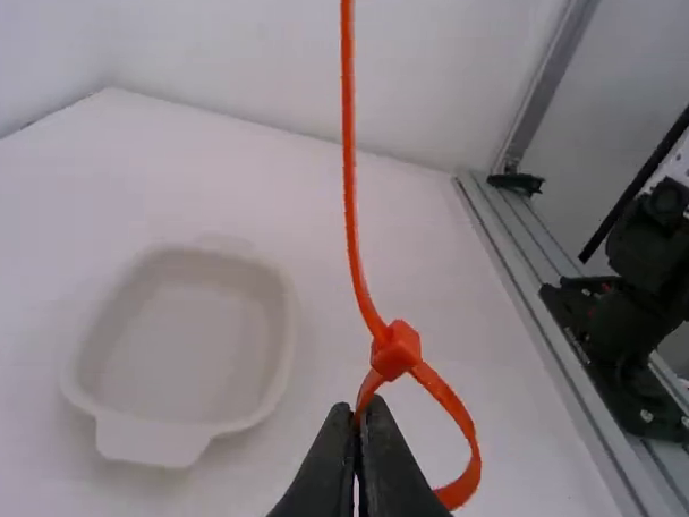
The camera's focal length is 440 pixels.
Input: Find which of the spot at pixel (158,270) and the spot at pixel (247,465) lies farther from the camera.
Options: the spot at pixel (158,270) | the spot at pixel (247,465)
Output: the spot at pixel (158,270)
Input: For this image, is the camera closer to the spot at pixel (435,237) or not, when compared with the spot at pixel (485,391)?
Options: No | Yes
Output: No
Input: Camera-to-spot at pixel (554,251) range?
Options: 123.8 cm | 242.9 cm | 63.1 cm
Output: 63.1 cm
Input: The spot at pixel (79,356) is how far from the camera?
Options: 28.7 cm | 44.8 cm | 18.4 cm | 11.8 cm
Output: 28.7 cm
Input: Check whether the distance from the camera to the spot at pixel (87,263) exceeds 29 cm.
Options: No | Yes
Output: Yes
